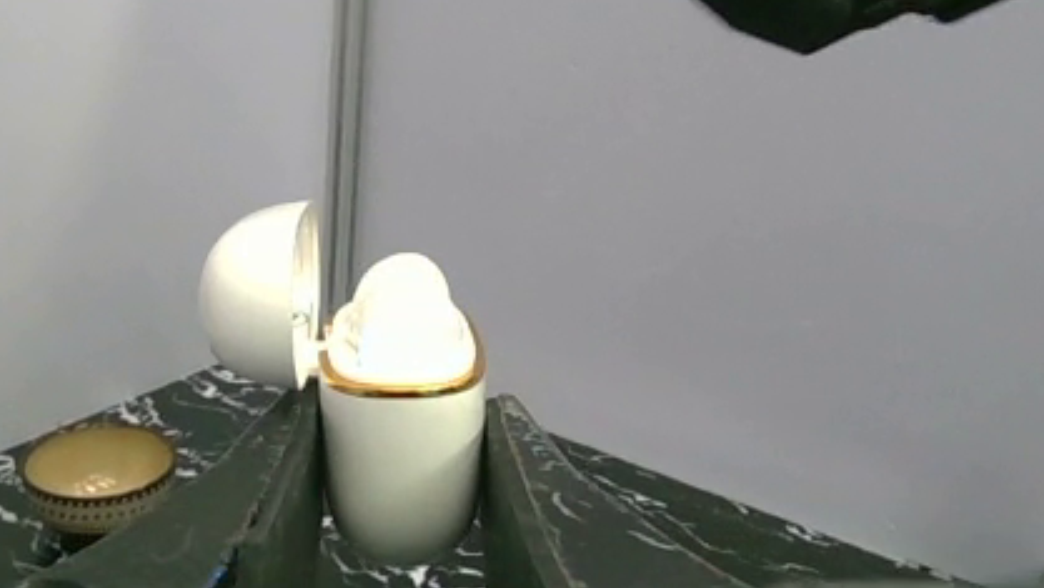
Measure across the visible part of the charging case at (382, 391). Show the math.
True size: about 4.9 cm
Endpoints: (255, 213), (472, 516)
Apparent size = sqrt((472 - 255)^2 + (516 - 213)^2) = 373 px
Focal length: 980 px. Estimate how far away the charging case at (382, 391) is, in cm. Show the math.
Depth = focal length * true size / apparent size = 980 * 4.9 / 373 = 12.9 cm
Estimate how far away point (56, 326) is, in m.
0.843
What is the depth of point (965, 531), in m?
0.799
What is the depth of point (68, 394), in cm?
87.4
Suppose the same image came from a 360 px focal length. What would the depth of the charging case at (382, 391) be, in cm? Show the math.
Depth = focal length * true size / apparent size = 360 * 4.9 / 373 = 4.7 cm
